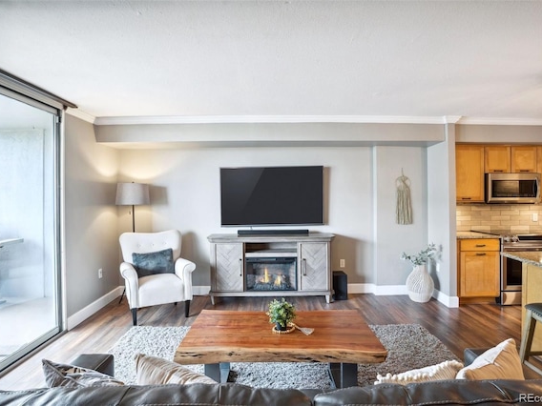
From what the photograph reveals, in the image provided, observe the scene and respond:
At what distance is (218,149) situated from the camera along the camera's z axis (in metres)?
4.14

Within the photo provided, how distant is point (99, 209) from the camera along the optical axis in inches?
145

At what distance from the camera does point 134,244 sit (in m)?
3.63

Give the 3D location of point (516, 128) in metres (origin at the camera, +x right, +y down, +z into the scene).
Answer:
(3.28, -1.00, 3.76)

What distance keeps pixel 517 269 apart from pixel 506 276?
0.19m

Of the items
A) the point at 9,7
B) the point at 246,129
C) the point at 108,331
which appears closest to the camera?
the point at 9,7

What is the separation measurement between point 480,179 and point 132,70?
4.42 meters

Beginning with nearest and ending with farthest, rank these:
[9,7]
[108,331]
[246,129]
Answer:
1. [9,7]
2. [108,331]
3. [246,129]

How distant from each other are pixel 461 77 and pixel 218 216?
3.23m

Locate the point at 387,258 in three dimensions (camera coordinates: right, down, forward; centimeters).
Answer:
(167, 80, 404)

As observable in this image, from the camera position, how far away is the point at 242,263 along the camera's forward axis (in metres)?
3.78

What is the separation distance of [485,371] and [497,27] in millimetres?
1978

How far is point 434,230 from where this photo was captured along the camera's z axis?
3.87m

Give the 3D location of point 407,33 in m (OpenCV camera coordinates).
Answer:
(0.88, -1.09, 1.82)

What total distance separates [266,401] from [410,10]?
6.50ft

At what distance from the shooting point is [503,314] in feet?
11.1

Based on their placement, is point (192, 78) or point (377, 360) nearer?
point (377, 360)

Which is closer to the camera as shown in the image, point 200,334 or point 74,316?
point 200,334

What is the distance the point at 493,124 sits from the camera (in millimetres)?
3737

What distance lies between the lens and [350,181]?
416 cm

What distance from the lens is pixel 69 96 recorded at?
9.55 feet

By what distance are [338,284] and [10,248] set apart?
3.55 metres

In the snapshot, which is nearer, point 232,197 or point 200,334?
point 200,334
